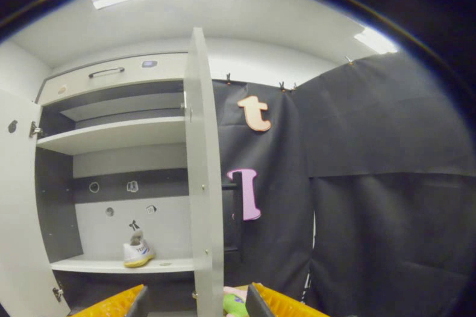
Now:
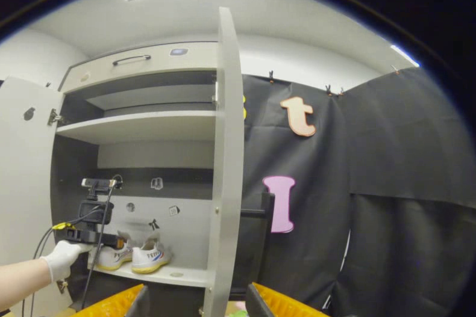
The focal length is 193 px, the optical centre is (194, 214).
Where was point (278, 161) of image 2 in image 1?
[239, 156]
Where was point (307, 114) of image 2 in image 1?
[262, 111]
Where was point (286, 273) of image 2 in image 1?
[262, 257]
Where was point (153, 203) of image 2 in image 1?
[131, 205]
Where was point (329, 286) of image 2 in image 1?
[306, 264]
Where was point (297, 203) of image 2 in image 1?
[261, 192]
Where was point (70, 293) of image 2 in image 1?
[67, 301]
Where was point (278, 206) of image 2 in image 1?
[245, 195]
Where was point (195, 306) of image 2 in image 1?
[187, 295]
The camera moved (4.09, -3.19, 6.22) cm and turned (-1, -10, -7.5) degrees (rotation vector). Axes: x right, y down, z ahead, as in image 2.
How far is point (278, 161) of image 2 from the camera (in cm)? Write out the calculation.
Match in image 1: (239, 156)
Lens distortion: too large to triangulate
Depth by eye ≈ 86.3 cm
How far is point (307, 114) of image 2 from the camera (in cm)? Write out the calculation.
Match in image 1: (262, 111)
Lens distortion: too large to triangulate
Depth by eye ≈ 77.7 cm
